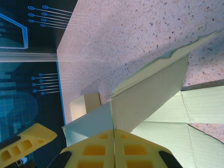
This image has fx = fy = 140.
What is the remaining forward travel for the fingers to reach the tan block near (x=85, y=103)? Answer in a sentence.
The fingertips would draw even with the tan block near (x=85, y=103) after a forward move of 20.1 centimetres.
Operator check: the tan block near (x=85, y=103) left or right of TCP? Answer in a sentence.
For alignment with the tan block near (x=85, y=103), the direction of travel is left.
